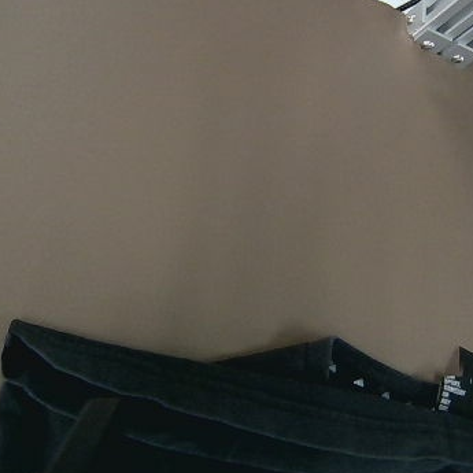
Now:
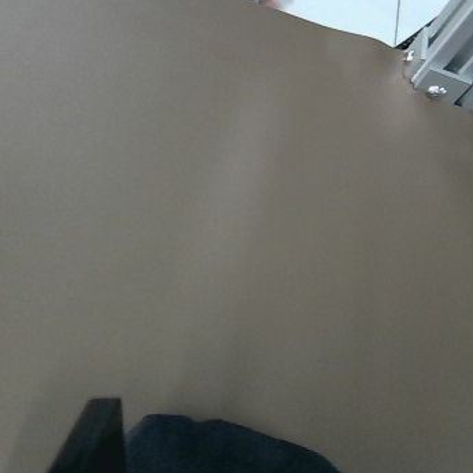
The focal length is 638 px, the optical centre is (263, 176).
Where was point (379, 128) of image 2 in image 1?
[392, 71]
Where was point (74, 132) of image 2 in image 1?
[214, 69]
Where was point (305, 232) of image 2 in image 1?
[355, 140]
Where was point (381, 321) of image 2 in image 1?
[401, 196]
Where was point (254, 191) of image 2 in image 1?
[324, 113]
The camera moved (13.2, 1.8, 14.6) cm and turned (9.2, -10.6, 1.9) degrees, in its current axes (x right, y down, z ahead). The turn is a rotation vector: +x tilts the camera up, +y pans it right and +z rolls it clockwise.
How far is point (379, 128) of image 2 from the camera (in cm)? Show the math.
In image 1: (392, 71)
Lens distortion: small
Corrected for the turn = (392, 71) rotated by (-9.2, 10.6, -1.9) degrees = (516, 165)
Disparity in x = 516 - 379 = 137 px
Pixels from centre = 516 - 263 = 253 px
Depth = (focal length × move right - pixels from centre × move ahead) / disparity = (638 × 13.2 - 253 × 14.6) / 137 = (8421.6 - 3693.8) / 137 = 4727.8 / 137 = 34.5 cm
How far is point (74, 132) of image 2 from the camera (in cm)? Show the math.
In image 1: (214, 69)
Lens distortion: small
Corrected for the turn = (214, 69) rotated by (-9.2, 10.6, -1.9) degrees = (331, 172)
Disparity in x = 331 - 74 = 257 px
Pixels from centre = 331 - 263 = 68 px
Depth = (focal length × move right - pixels from centre × move ahead) / disparity = (638 × 13.2 - 68 × 14.6) / 257 = (8421.6 - 992.8) / 257 = 7428.8 / 257 = 28.9 cm
